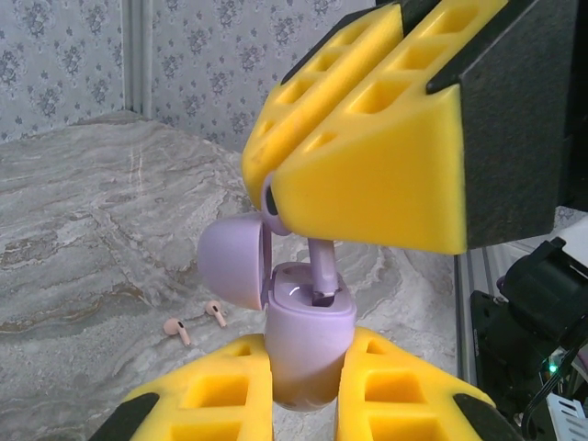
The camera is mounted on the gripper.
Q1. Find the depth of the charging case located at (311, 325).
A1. Approximately 7.3 cm.

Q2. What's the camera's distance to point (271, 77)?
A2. 69.4 cm, roughly.

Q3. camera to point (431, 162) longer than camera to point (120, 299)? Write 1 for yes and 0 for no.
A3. 0

